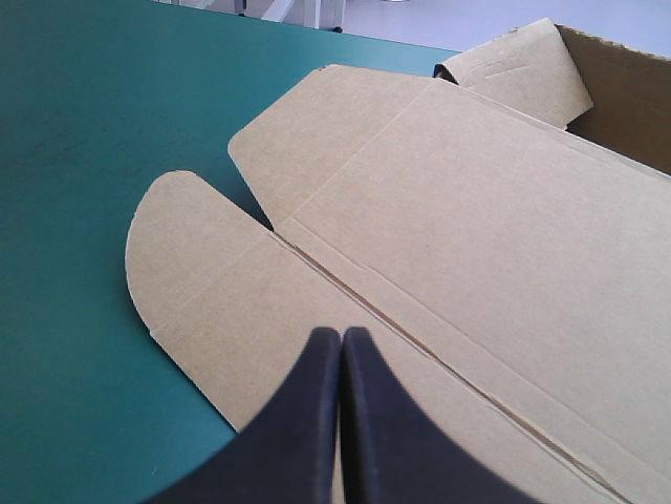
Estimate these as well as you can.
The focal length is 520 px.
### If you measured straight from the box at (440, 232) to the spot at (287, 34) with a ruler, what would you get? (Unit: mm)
Estimated: 468 millimeters.

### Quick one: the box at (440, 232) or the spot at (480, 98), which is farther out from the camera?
The spot at (480, 98) is the farther one.

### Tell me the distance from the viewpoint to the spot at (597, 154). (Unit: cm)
33.0 centimeters from the camera.

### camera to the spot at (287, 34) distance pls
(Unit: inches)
Roughly 27.0 inches from the viewpoint.

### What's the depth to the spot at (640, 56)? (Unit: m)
Somewhere near 0.459 meters.

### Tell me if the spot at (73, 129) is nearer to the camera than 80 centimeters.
Yes

